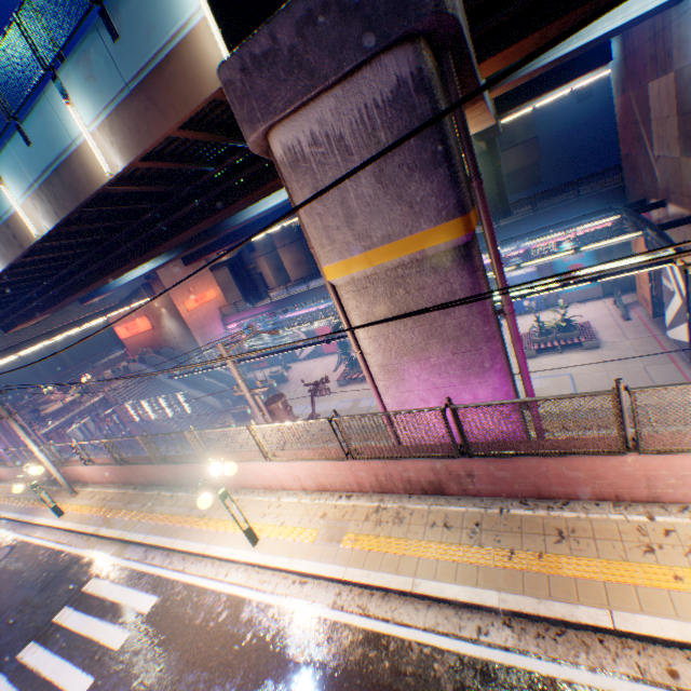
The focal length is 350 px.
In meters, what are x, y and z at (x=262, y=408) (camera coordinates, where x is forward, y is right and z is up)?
(11.81, -2.82, -2.16)

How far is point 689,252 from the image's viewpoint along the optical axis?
3.37 meters

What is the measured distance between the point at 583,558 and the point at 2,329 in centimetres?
3383

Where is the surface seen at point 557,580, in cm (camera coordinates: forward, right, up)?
(513, 315, -349)

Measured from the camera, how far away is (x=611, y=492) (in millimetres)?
5738

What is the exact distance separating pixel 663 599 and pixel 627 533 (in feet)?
3.11

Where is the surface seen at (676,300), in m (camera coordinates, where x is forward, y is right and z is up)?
(14.35, 13.75, 1.86)

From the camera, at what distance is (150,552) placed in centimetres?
967

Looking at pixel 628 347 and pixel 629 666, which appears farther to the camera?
pixel 628 347

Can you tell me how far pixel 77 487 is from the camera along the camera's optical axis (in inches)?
603

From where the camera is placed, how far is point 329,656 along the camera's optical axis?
559 centimetres

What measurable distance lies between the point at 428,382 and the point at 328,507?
12.5 ft

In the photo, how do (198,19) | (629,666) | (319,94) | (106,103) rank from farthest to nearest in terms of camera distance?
(106,103) > (198,19) > (319,94) > (629,666)

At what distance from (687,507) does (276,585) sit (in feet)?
24.1

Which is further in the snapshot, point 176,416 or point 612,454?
point 176,416

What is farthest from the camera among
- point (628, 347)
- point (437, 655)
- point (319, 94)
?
point (628, 347)

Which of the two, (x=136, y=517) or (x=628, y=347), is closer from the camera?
(x=136, y=517)

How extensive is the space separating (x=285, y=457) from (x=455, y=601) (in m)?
4.74

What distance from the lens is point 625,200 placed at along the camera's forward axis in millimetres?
21594

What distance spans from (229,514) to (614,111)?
2819 cm

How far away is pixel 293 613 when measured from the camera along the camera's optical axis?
6.48 metres

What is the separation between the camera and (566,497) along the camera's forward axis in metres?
6.12

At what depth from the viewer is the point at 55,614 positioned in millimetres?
8938
